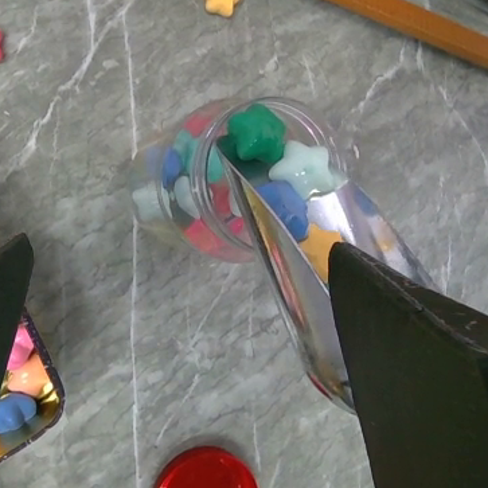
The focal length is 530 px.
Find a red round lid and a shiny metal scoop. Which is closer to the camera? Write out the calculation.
Red round lid: at (205, 479), depth ≈ 31.0 cm
Shiny metal scoop: at (344, 210), depth ≈ 18.1 cm
Comparison: 18.1 < 31.0
Answer: shiny metal scoop
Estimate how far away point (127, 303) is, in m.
0.308
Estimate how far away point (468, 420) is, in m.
0.072
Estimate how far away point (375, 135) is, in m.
0.369
